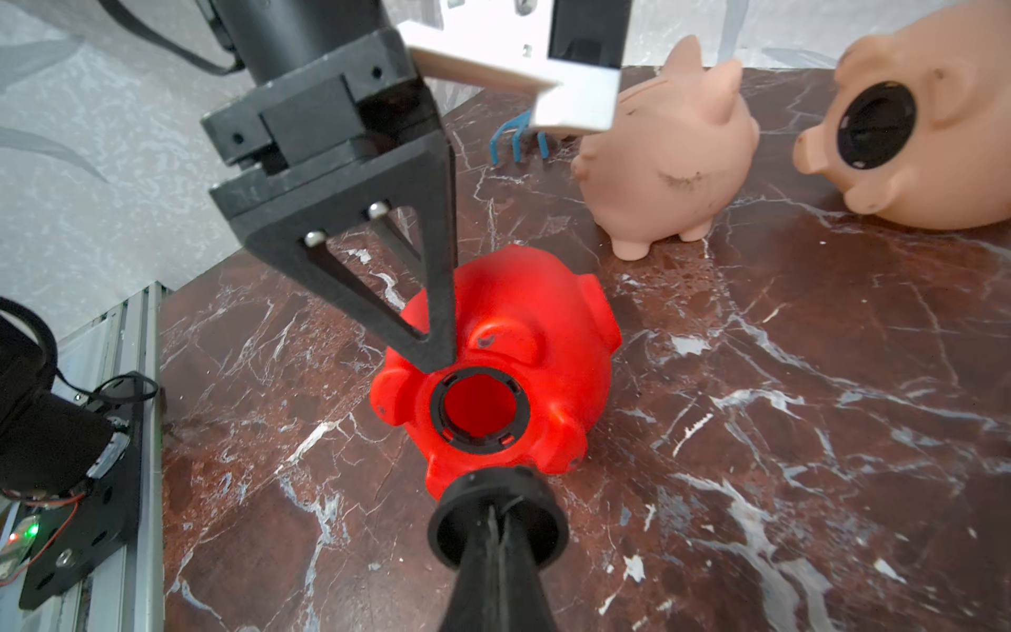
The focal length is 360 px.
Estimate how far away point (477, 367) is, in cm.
15.1
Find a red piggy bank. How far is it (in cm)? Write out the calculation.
Location: (511, 406)
Opposite edges: (411, 437), (608, 304)
Apparent size = √((608 − 411)² + (437 − 304)²) = 238 px
Physical size ≈ 10.7 cm
Distance from the camera = focal length × physical size ÷ apparent size = 360 × 10.7 ÷ 238 = 16.2 cm
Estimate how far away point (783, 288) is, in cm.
23.1
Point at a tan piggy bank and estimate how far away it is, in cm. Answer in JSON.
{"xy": [661, 172], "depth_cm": 22.5}
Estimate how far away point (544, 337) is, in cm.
14.4
